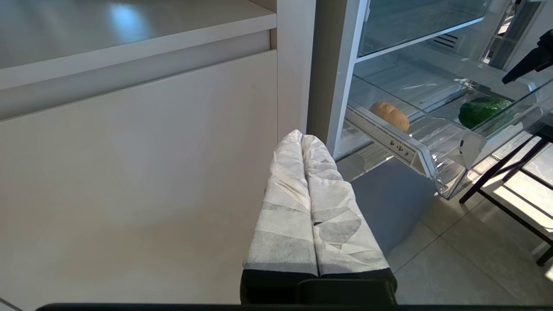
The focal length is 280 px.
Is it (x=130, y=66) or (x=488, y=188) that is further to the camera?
(x=488, y=188)

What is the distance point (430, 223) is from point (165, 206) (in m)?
1.375

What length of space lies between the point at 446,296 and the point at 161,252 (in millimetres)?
1235

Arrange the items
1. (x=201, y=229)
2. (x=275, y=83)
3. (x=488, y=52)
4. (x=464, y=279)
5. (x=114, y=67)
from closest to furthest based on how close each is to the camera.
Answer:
1. (x=114, y=67)
2. (x=275, y=83)
3. (x=201, y=229)
4. (x=488, y=52)
5. (x=464, y=279)

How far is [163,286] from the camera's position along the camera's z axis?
2.013 feet

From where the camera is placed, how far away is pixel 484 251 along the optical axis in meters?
1.342

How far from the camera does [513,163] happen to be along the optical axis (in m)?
1.529

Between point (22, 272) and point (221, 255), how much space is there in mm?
355

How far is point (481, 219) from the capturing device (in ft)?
4.745

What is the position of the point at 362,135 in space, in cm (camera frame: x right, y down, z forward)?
(19.7, -6.2, 66.0)

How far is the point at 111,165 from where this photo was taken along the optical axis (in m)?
0.380

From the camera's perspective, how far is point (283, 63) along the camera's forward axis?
0.441m

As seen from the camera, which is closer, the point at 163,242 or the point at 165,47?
the point at 165,47

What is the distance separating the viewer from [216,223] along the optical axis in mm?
584

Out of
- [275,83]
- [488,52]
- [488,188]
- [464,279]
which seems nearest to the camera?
[275,83]

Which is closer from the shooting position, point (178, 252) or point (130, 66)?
point (130, 66)

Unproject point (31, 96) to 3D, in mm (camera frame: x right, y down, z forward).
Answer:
(-258, -69, 296)

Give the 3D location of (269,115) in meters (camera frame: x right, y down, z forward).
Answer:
(-0.013, -0.080, 0.490)

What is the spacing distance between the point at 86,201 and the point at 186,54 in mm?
246

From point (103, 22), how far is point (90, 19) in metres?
0.024

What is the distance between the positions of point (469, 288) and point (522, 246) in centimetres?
37.7

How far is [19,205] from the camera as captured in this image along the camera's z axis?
0.348 meters

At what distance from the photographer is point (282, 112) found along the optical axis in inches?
19.79
